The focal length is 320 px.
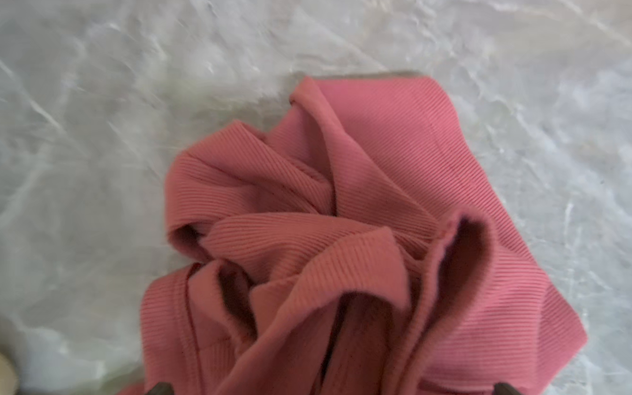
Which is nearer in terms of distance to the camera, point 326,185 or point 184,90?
point 326,185

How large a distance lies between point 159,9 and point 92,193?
102mm

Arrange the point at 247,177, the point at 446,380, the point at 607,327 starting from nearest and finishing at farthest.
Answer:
1. the point at 446,380
2. the point at 247,177
3. the point at 607,327

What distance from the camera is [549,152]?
194 mm

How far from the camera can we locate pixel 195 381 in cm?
12.6

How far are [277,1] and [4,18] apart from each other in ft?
0.460

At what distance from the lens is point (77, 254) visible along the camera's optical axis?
15.3 centimetres

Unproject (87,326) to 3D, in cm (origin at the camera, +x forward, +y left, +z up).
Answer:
(14.6, 10.3, -5.5)

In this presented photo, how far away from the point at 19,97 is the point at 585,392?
329mm

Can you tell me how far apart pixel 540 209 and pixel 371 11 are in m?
0.153

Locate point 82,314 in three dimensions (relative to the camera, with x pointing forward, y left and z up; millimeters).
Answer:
(147, 106, -51)

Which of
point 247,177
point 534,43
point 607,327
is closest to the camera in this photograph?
point 247,177

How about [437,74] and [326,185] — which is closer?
[326,185]

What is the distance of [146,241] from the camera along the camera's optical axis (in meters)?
0.158

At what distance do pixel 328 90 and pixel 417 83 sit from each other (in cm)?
5.2

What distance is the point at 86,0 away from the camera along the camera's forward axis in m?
0.186

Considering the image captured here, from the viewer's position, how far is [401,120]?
18.0 centimetres

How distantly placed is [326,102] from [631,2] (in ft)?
0.829

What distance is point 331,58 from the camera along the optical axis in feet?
0.634

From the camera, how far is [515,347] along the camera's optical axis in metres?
0.120

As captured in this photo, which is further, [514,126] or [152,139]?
[514,126]

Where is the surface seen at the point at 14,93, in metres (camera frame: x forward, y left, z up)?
(0.169, 0.149, 0.047)

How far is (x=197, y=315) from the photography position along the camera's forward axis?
0.431ft
